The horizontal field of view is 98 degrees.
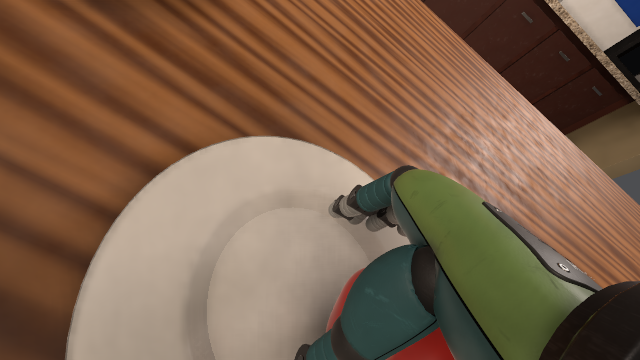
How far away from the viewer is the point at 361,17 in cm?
54.7

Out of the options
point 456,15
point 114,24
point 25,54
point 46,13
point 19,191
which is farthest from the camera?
point 456,15

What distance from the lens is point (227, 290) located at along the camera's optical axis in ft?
0.623

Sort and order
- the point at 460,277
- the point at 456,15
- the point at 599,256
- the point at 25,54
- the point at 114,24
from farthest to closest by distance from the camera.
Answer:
the point at 456,15 → the point at 599,256 → the point at 114,24 → the point at 25,54 → the point at 460,277

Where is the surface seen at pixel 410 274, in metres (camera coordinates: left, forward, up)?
(-0.029, 0.091, -0.031)

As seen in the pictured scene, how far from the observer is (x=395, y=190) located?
12.7cm

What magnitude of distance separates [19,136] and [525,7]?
309.3cm

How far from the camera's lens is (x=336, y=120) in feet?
1.150

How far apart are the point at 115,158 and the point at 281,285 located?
0.150 m

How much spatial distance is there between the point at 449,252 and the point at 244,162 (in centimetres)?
18.0

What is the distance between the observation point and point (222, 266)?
19.5 cm

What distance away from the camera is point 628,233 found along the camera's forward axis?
851 mm

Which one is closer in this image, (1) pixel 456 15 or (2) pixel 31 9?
(2) pixel 31 9

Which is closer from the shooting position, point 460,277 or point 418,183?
point 460,277

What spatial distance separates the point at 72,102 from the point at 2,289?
126mm

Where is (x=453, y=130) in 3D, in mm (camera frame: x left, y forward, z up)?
(-251, 525, 93)

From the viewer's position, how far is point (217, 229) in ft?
0.645

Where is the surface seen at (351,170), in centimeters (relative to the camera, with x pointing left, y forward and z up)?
(-3.3, 29.2, 1.0)

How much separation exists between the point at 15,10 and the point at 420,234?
1.049 ft

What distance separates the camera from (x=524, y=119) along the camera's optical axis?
2.744ft

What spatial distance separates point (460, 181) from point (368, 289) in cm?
40.6

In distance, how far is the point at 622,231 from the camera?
0.825 meters

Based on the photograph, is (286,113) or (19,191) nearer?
(19,191)
